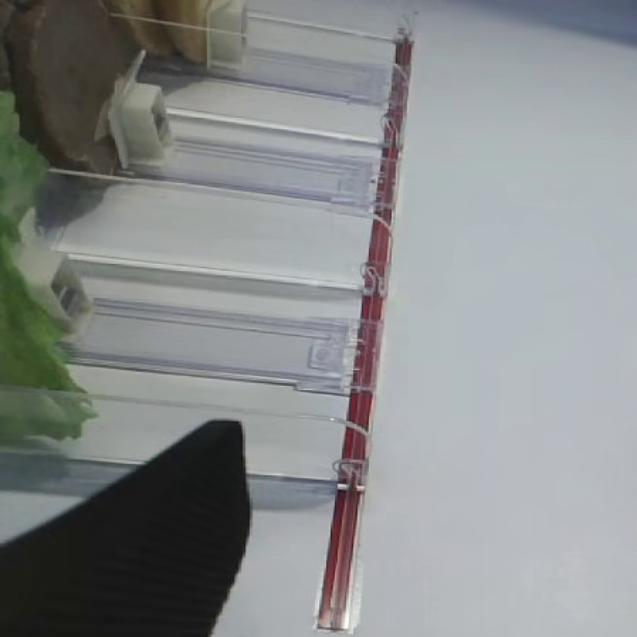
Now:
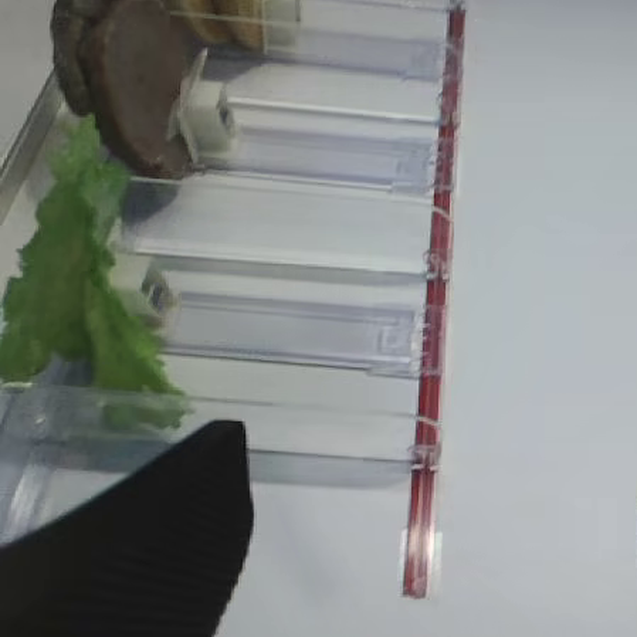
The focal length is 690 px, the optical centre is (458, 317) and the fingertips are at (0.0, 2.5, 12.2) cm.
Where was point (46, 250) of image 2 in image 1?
out of view
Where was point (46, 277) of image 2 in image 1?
out of view
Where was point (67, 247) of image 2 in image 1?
out of view
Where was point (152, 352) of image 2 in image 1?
[54, 341]
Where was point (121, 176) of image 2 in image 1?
[39, 164]
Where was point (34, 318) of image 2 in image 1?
out of view
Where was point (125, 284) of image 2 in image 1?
[34, 280]
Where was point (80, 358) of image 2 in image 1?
out of view
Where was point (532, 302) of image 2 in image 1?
[471, 321]
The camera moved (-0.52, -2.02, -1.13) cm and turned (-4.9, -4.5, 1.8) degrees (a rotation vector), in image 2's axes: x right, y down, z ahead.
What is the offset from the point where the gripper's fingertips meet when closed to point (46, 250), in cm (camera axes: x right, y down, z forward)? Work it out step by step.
Match in image 1: out of view, so can't triangulate
Depth ~ 26.1 cm
Right of the camera ~ -15.4 cm
Down from the camera ~ -2.5 cm
From the fingertips = (right, down, depth) - fingertips = (-15.4, -2.5, 26.1) - (0.0, 2.5, 12.2) = (-15.4, -5.0, 13.9) cm
If I closed now, would that point be between the fingertips? no
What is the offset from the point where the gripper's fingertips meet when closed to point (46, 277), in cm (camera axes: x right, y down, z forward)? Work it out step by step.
Match in image 1: out of view, so can't triangulate
Depth ~ 26.4 cm
Right of the camera ~ -15.6 cm
Down from the camera ~ -1.5 cm
From the fingertips = (right, down, depth) - fingertips = (-15.6, -1.5, 26.4) - (0.0, 2.5, 12.2) = (-15.6, -4.0, 14.2) cm
If I closed now, would that point be between the fingertips? no
